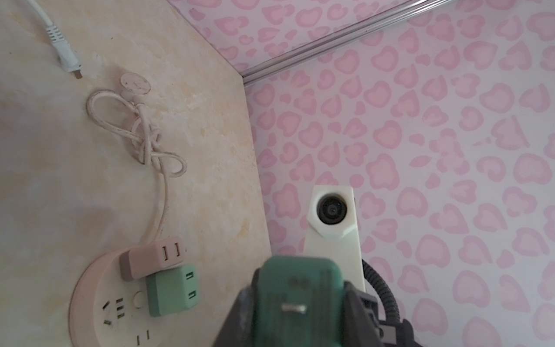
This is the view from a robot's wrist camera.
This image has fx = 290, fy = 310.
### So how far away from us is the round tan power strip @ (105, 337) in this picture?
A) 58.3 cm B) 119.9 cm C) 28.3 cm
C)

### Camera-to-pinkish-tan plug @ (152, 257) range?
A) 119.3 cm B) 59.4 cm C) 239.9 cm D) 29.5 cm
D)

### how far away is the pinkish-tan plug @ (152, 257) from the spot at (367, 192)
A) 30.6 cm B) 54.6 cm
B)

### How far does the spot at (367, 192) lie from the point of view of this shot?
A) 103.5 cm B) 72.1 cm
B)

